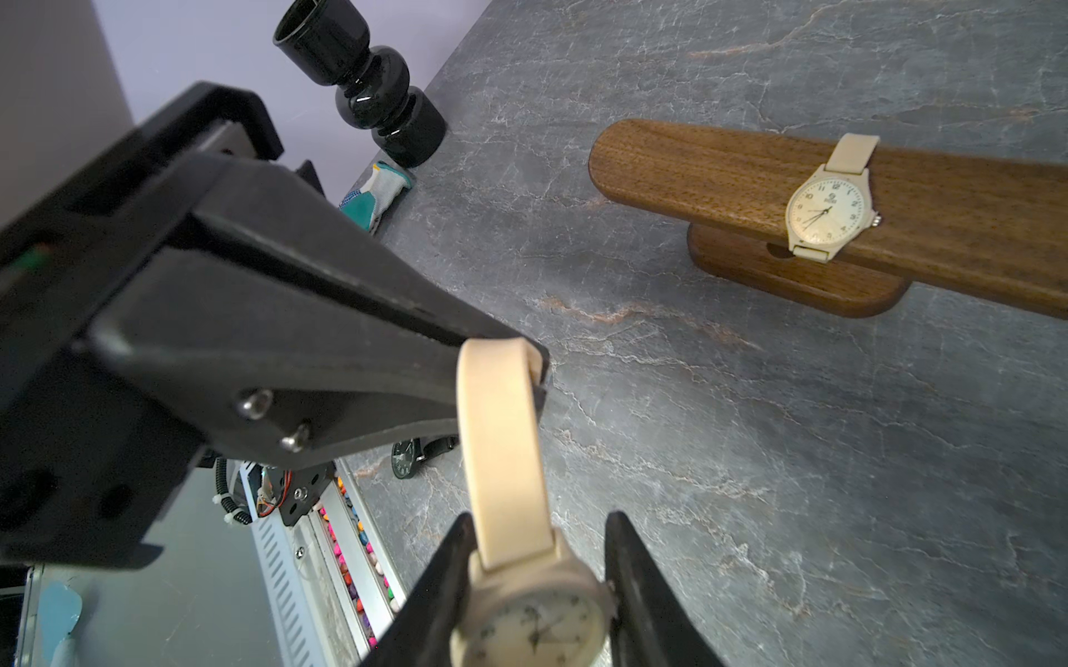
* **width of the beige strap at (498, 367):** 1.4 centimeters
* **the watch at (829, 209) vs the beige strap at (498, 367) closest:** the beige strap
